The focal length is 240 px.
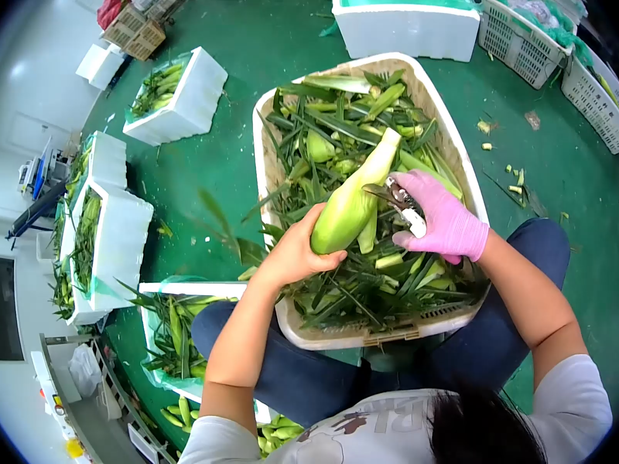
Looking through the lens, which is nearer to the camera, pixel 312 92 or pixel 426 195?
pixel 426 195

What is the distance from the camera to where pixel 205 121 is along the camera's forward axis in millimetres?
1116

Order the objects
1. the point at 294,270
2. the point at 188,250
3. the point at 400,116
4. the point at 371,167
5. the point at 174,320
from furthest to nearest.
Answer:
the point at 188,250
the point at 174,320
the point at 400,116
the point at 294,270
the point at 371,167

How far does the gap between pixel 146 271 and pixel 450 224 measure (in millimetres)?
1643

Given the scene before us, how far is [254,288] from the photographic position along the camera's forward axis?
343mm

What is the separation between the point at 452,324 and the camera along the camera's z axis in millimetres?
377

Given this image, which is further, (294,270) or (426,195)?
(294,270)

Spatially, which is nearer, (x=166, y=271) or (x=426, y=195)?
(x=426, y=195)

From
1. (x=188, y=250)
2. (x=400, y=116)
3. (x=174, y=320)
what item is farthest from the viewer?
(x=188, y=250)

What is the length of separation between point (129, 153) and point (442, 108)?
2229 millimetres

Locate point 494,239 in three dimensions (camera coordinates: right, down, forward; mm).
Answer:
(253, 12, 251)

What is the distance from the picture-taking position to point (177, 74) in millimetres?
946

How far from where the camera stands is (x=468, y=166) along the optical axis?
0.397 metres

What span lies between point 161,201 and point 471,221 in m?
1.524

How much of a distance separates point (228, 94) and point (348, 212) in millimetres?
1274

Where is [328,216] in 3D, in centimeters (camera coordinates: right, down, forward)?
(2.5, -2.1, 31.4)

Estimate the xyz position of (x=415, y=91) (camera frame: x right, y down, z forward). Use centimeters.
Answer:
(28.9, -38.0, 51.7)

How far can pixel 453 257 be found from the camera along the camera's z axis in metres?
0.301

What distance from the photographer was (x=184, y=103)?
3.080 feet

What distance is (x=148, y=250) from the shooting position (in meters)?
1.257

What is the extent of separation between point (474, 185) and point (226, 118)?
120.0 cm

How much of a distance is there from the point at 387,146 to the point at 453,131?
29.8 centimetres

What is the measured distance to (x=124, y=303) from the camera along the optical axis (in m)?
0.949
